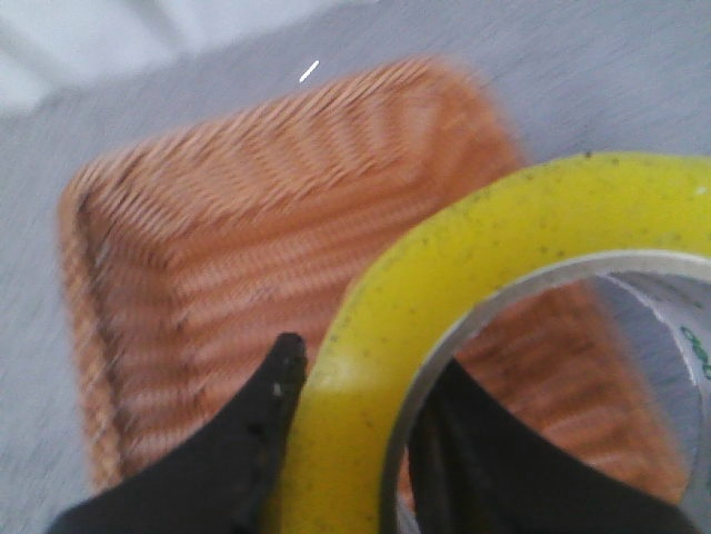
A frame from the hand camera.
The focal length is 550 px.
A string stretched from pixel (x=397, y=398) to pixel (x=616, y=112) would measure 32.6 centimeters.
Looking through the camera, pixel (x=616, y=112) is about 34.3 centimeters away.
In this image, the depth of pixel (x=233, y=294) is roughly 32.2 centimeters.
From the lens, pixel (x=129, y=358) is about 28.0 centimeters away.
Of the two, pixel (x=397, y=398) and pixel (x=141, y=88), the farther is pixel (x=141, y=88).
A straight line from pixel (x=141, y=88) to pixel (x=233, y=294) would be 16.7 centimeters long.
